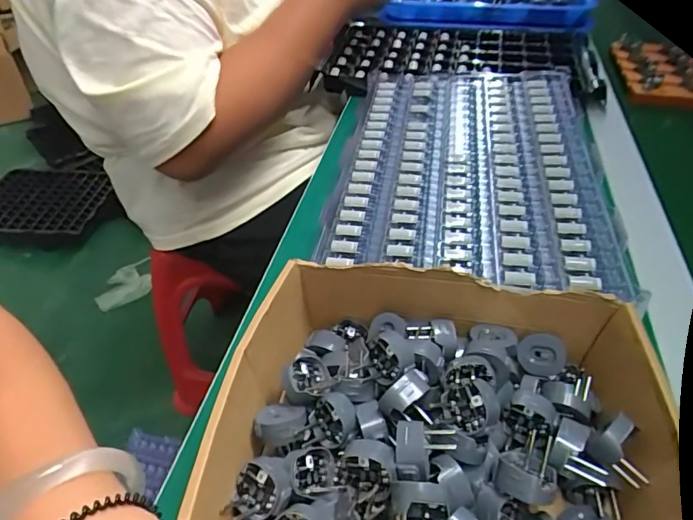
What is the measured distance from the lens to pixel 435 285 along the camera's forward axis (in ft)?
1.019

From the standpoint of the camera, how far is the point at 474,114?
1.737 ft

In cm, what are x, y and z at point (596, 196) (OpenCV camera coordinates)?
(20.2, -5.2, 39.9)

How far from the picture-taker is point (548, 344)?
0.298m

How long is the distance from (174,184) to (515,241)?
0.464m

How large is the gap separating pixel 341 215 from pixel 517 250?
0.462 ft

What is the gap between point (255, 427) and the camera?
27.3 cm

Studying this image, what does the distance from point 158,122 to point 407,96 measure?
27.5cm

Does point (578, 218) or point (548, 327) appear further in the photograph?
point (578, 218)

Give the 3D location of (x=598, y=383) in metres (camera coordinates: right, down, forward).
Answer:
(0.148, 0.073, 0.290)

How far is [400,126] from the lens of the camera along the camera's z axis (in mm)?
517

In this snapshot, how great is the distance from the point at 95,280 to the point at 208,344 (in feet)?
1.431

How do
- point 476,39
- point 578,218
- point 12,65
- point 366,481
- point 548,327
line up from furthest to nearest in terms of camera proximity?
point 12,65 > point 476,39 > point 578,218 > point 548,327 > point 366,481

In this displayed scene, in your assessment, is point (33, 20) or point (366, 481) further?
point (33, 20)

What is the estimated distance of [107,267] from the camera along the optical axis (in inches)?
57.81

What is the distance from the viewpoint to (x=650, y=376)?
0.822 ft

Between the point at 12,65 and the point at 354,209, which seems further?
the point at 12,65

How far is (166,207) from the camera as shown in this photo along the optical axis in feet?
2.236

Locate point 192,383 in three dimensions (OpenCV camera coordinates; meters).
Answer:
(-0.312, 0.250, 1.003)

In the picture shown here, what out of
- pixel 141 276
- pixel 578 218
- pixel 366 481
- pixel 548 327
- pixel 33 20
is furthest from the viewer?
pixel 141 276

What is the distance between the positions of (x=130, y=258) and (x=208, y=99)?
1098mm

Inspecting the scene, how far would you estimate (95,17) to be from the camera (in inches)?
19.17

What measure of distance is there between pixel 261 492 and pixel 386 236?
205mm
